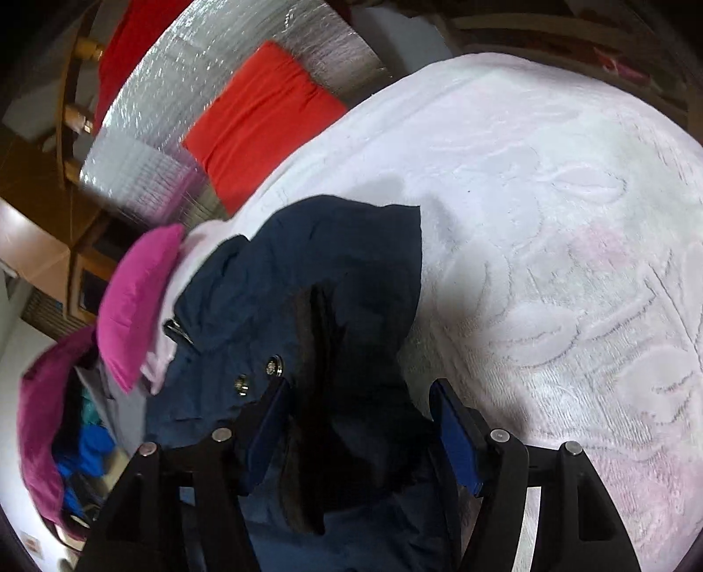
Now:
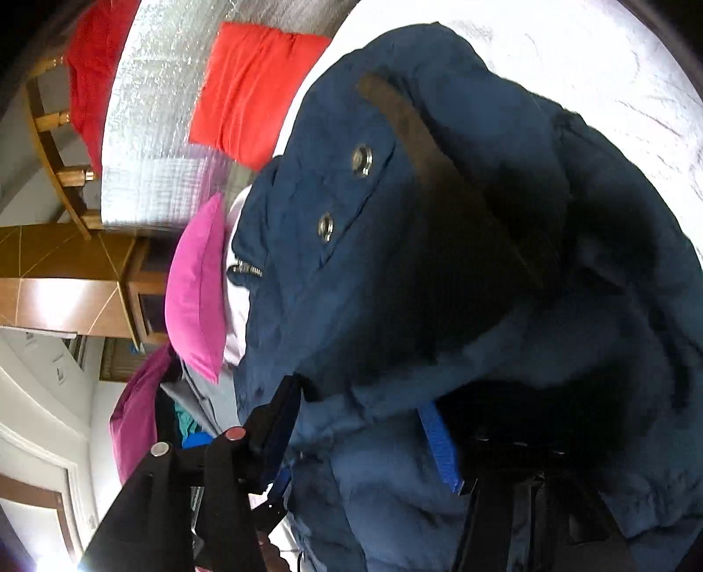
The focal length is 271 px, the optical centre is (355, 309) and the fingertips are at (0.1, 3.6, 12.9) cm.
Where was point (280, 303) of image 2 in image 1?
[198, 404]
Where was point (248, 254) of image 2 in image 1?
[185, 322]
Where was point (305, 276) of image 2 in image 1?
[224, 403]
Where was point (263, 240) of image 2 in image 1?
[200, 318]
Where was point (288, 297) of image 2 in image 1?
[205, 406]
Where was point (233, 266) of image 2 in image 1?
[170, 322]
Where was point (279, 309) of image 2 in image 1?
[197, 408]
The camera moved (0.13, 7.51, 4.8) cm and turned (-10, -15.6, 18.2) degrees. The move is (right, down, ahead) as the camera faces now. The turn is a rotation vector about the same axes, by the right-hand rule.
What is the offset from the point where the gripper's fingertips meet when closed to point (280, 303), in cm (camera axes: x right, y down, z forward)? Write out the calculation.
In image 1: (198, 404)
Lens distortion: too large to triangulate
Estimated depth ≈ 18.6 cm
Right of the camera ≈ -5.3 cm
Down from the camera ≈ -0.4 cm
From the fingertips = (right, down, depth) − fingertips = (-5.3, -0.4, 18.6) − (0.1, 3.6, 12.9) = (-5.4, -4.0, 5.7) cm
Would the fingertips close on that exact spot? no
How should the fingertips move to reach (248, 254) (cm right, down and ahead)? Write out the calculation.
In image 1: (185, 322)
Lens distortion: too large to triangulate
Estimated depth ≈ 28.7 cm
Right of the camera ≈ -12.2 cm
Down from the camera ≈ -6.3 cm
From the fingertips = (right, down, depth) − fingertips = (-12.2, -6.3, 28.7) − (0.1, 3.6, 12.9) = (-12.3, -9.9, 15.8) cm
Would the fingertips close on that exact spot? no
